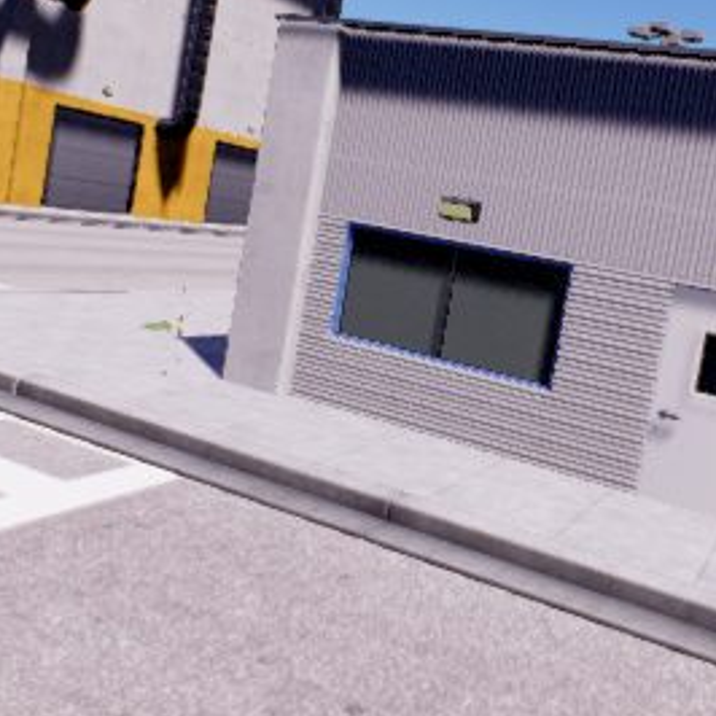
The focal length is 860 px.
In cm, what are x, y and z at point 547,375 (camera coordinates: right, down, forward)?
(230, 18, 1009)

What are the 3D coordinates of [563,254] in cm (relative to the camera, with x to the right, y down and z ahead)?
(243, -122, 973)

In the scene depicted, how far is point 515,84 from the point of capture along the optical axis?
987 cm

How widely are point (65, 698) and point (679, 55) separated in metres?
7.96

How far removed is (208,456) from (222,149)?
40.6 meters

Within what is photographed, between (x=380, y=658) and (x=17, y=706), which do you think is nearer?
(x=17, y=706)

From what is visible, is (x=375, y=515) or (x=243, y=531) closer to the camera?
(x=243, y=531)

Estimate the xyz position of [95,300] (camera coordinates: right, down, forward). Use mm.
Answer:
(-4782, -1187, 17134)

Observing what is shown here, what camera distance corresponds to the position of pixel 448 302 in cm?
1067

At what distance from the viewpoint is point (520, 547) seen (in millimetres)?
7626

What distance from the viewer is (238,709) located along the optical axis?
210 inches

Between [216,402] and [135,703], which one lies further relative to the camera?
[216,402]

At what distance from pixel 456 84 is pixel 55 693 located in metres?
7.73

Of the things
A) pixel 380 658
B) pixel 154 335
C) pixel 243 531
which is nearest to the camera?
pixel 380 658

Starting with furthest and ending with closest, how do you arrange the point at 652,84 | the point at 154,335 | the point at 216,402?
the point at 154,335 > the point at 216,402 > the point at 652,84

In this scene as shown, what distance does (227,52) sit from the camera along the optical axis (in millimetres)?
45559

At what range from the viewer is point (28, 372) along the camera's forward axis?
36.1 ft

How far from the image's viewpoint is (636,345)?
9.37 meters

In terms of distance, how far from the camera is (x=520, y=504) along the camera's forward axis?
868 cm

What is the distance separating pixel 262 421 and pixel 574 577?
14.3ft

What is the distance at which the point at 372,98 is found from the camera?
10.9m

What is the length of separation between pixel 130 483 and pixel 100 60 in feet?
115

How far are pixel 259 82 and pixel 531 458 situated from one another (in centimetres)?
4222
